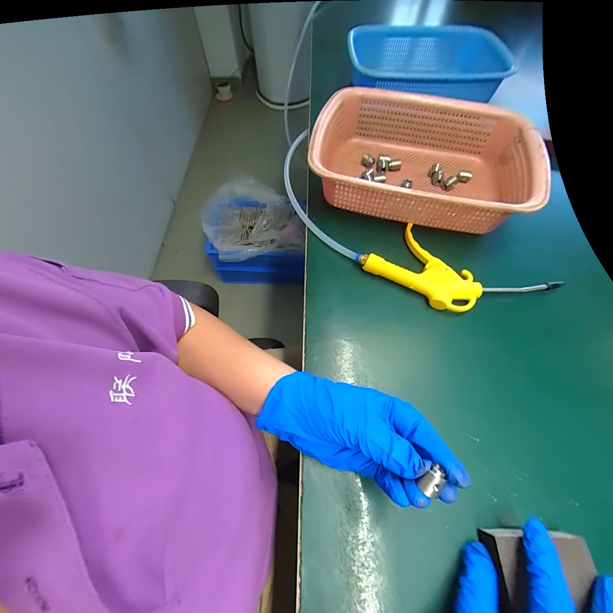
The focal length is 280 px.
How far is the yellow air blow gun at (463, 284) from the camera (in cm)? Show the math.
Endpoints: (357, 260), (564, 283)
Actual span ≈ 25.6 cm
Span in pixels = √((564 - 357)² + (283 - 260)²) = 208 px
Depth = focal length × actual span / span in pixels = 280 × 25.6 / 208 = 34.5 cm
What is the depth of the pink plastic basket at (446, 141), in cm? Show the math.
Endpoints: (308, 143), (551, 180)
Actual span ≈ 34.5 cm
Span in pixels = √((551 - 308)² + (180 - 143)²) = 246 px
Depth = focal length × actual span / span in pixels = 280 × 34.5 / 246 = 39.3 cm
